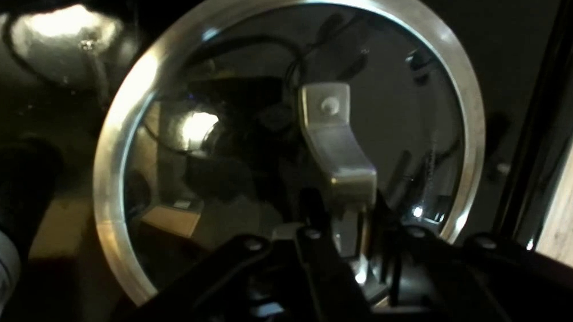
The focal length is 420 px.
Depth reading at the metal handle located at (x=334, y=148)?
~155 mm.
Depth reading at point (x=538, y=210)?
~253 mm.
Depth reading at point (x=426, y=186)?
~207 mm.
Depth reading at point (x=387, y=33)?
~179 mm.
